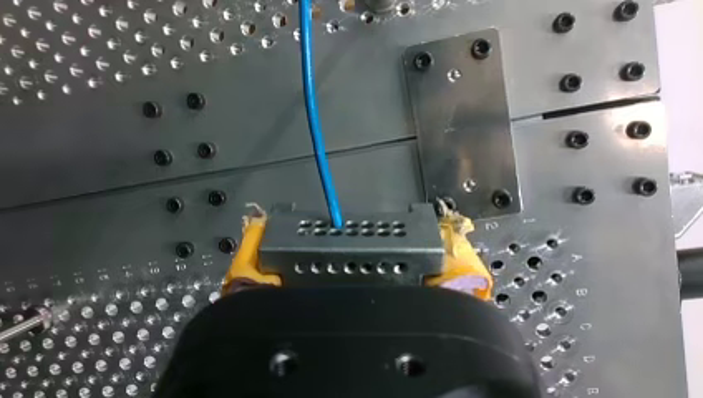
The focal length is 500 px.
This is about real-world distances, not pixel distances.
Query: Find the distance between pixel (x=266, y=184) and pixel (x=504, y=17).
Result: about 17.0cm
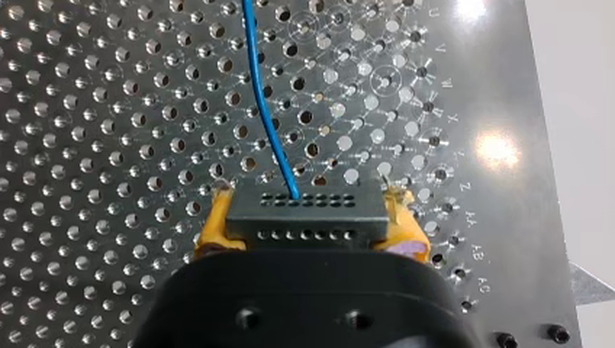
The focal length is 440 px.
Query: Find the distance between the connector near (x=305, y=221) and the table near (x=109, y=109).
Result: about 21.2cm
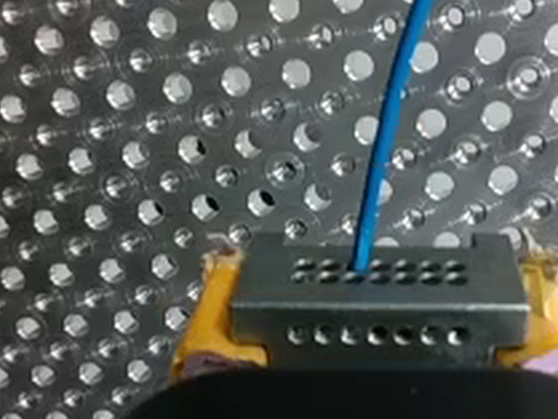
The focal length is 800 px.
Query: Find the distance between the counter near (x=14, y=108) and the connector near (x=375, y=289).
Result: about 20.2cm
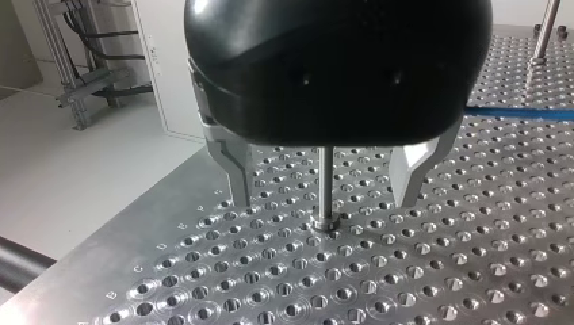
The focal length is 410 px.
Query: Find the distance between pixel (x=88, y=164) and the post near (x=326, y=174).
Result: about 158.2cm
